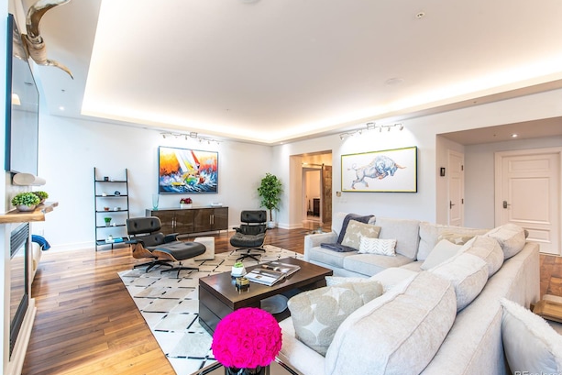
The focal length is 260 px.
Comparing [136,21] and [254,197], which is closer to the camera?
[136,21]

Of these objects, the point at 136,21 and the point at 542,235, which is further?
the point at 542,235

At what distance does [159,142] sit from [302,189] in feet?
15.0

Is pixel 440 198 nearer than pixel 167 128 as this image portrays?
Yes

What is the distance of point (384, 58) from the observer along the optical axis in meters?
3.19

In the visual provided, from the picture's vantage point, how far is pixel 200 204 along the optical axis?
6984mm

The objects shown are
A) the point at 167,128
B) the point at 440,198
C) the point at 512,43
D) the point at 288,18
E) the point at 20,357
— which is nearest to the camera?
the point at 20,357

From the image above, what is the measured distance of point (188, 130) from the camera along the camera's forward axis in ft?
20.5

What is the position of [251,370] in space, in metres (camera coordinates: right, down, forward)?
(-0.10, 0.62, 0.87)

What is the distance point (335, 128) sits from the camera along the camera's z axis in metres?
6.09

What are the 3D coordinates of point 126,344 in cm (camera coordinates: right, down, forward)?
(-127, 128, 211)

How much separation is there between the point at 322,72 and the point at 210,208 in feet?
14.5

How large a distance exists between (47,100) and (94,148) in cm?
142

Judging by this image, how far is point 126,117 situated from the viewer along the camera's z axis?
549 centimetres

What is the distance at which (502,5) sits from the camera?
2.28 m

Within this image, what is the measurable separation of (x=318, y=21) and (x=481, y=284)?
2486mm

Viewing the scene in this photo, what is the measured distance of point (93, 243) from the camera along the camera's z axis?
17.5 feet

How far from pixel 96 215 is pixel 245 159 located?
4.00m

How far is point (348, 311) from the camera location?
1074 millimetres

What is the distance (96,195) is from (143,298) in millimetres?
3459

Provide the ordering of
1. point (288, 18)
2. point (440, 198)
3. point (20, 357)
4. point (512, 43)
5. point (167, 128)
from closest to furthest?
point (20, 357)
point (288, 18)
point (512, 43)
point (440, 198)
point (167, 128)

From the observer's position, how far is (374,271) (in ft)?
9.20

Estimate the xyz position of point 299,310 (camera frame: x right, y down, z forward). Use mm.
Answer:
(78, 520, 1089)
